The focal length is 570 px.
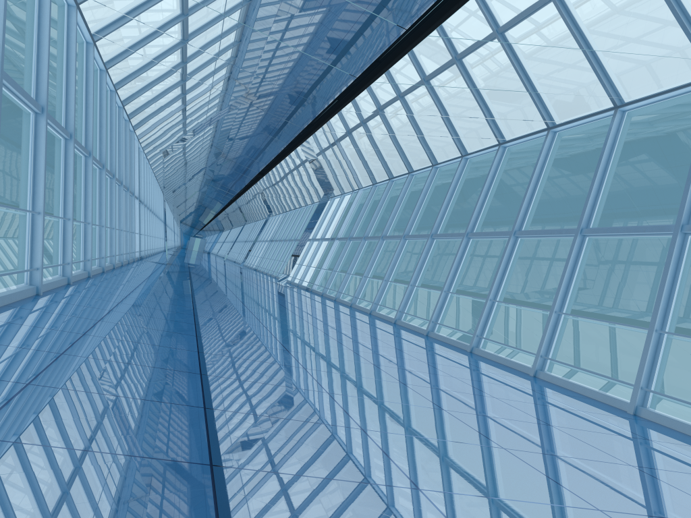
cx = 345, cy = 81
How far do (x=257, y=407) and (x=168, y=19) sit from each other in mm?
6444

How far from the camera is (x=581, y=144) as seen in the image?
145ft

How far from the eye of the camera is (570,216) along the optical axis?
134 feet

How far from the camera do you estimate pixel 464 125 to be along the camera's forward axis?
37.3 ft

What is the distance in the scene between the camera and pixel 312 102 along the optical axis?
10046 mm

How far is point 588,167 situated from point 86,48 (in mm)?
40308

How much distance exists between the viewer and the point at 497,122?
1115cm

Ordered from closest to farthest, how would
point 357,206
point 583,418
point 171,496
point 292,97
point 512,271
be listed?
point 171,496 → point 583,418 → point 292,97 → point 512,271 → point 357,206

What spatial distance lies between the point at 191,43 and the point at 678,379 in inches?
1832

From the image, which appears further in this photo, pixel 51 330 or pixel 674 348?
pixel 674 348

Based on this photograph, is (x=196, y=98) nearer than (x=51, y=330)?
No

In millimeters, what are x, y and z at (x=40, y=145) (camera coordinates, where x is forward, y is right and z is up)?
(7453, -3983, -839)

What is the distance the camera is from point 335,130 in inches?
465

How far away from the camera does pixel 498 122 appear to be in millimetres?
11150

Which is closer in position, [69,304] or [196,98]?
[69,304]

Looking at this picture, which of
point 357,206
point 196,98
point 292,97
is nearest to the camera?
point 292,97

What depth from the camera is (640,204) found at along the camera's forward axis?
4422 centimetres

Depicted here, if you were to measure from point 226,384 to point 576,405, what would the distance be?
4.34m

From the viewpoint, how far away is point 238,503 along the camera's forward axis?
2.22m

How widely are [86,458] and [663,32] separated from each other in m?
6.43

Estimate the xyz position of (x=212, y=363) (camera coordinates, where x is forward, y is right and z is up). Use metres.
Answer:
(4.85, -1.13, -2.40)

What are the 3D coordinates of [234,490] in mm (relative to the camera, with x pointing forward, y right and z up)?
(2336, -454, -1675)

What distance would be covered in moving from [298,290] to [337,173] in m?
5.97
